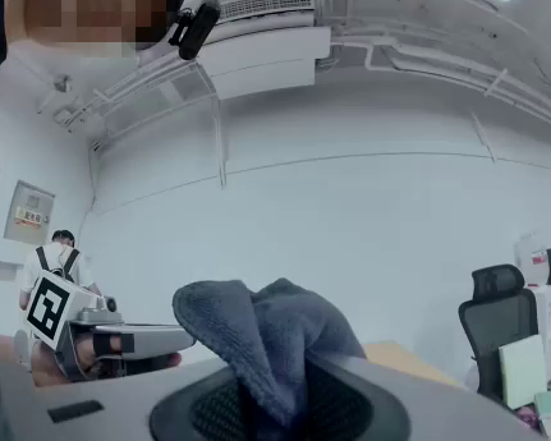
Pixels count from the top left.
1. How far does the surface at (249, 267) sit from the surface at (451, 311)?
1.55 meters
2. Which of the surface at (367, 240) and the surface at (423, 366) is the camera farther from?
the surface at (367, 240)
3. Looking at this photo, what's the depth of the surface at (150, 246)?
1.61 meters
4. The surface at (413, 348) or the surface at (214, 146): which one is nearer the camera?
the surface at (413, 348)
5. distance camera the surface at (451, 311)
0.98 meters
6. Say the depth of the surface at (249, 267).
1.37 meters
